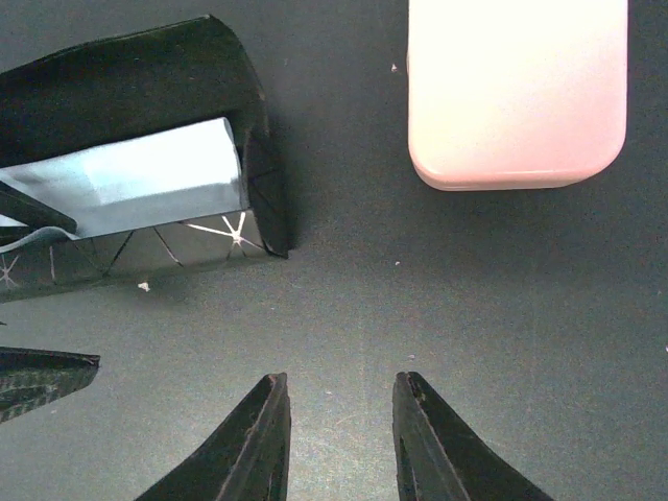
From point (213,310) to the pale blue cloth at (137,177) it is 7 centimetres.
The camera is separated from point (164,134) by 18 centimetres.
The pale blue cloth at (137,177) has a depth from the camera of 19 centimetres.
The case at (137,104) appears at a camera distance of 17 centimetres.
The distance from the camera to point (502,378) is 16 centimetres.
